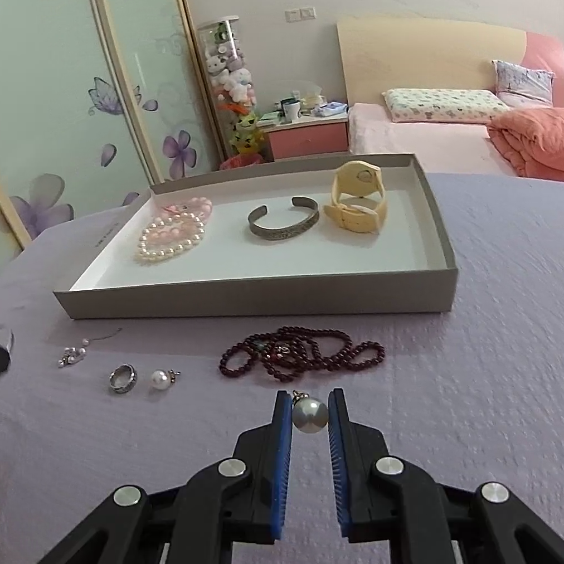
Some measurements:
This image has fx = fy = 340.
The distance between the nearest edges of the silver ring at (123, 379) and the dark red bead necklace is 6.3 cm.
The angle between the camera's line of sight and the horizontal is 38 deg.
